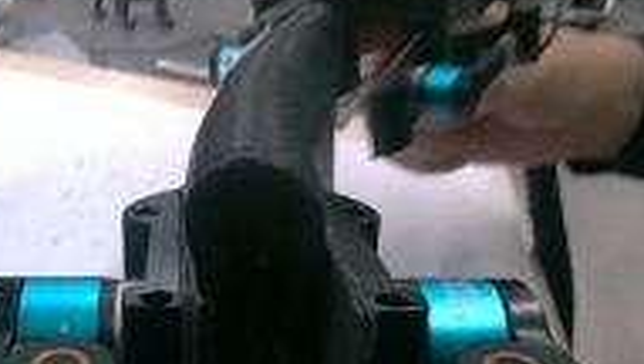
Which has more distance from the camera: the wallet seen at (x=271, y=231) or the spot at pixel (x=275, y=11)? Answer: spot at pixel (x=275, y=11)
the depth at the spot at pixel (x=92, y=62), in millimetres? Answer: 1957
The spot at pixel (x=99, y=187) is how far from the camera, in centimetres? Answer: 37.8
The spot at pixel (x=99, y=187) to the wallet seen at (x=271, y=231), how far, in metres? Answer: 0.310
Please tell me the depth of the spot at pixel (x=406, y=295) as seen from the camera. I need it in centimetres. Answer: 8.1
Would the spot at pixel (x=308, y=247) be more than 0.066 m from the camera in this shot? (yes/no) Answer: Yes.
